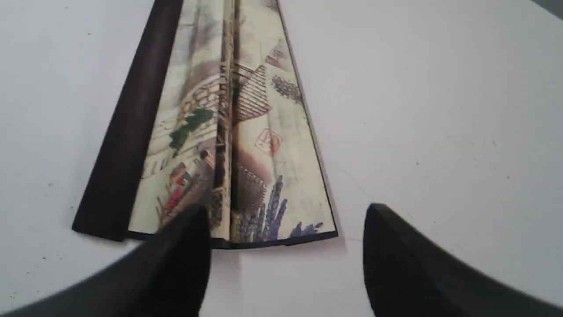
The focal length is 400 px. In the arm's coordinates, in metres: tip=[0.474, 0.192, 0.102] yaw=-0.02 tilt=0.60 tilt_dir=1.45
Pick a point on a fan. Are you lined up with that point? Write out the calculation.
Fan: pixel (246, 132)
Going straight down, the gripper lands at: (266, 237)
Error right in the image ≈ -0.013 m
Error up in the image ≈ 0.065 m
Image right, in the arm's axes = (cos(yaw), sin(yaw)) = (cos(-0.02), sin(-0.02)) = (1.000, -0.020)
Image up, in the arm's axes = (-sin(yaw), cos(yaw)) = (0.020, 1.000)
Move = error right · image right + error up · image up = -0.013 · (1.000, -0.020) + 0.065 · (0.020, 1.000) = (-0.012, 0.065) m
New position = tip + move = (0.474, 0.192) + (-0.012, 0.065) = (0.462, 0.257) m
Distance to move = √((-0.012)² + 0.065²) = 0.066 m
Lined up (within 0.02 m)? 0.066 ≥ 0.02, so no
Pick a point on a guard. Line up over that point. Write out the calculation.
Guard: pixel (127, 132)
Going straight down, the gripper lands at: (266, 237)
Error right in the image ≈ -0.086 m
Error up in the image ≈ 0.062 m
Image right, in the arm's axes = (cos(yaw), sin(yaw)) = (cos(-0.02), sin(-0.02)) = (1.000, -0.020)
Image up, in the arm's axes = (-sin(yaw), cos(yaw)) = (0.020, 1.000)
Move = error right · image right + error up · image up = -0.086 · (1.000, -0.020) + 0.062 · (0.020, 1.000) = (-0.085, 0.064) m
New position = tip + move = (0.474, 0.192) + (-0.085, 0.064) = (0.389, 0.256) m
Distance to move = √((-0.085)² + 0.064²) = 0.106 m
Already lined up (within 0.02 m)? 0.106 ≥ 0.02, so no
